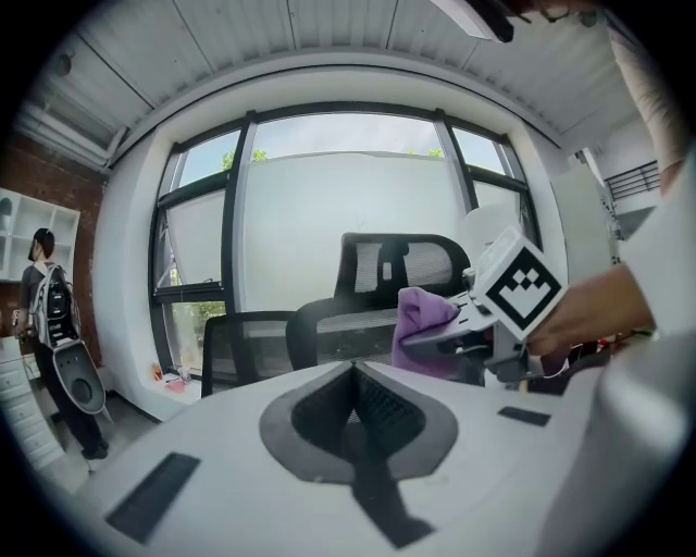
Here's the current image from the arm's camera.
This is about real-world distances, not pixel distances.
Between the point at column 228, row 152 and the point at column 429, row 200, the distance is 1741 mm.
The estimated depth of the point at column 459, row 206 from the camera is 1070 mm.
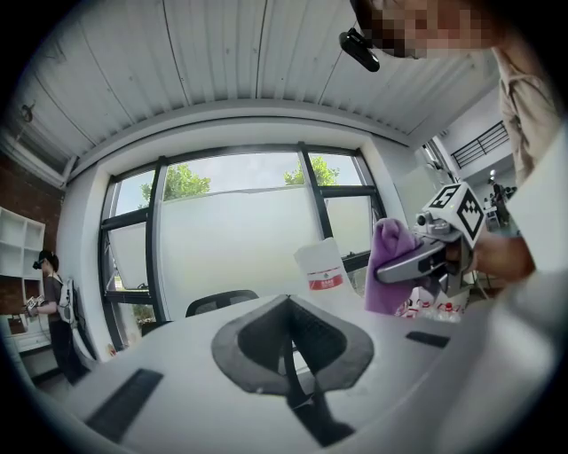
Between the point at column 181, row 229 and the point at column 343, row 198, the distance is 1810 mm.
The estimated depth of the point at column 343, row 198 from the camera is 1523 mm.
